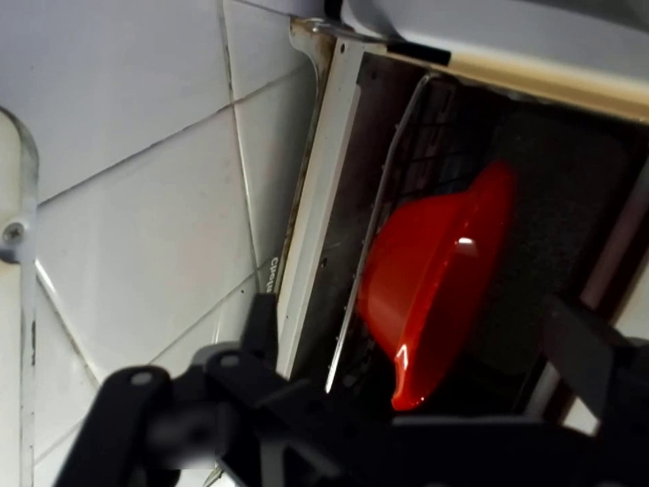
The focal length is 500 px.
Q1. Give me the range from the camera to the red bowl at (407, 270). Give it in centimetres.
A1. 24.7 centimeters.

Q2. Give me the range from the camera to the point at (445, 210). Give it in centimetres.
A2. 25.0 centimeters.

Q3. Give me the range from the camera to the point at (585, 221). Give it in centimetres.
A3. 42.1 centimeters.

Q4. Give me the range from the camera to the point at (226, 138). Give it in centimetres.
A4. 24.0 centimeters.

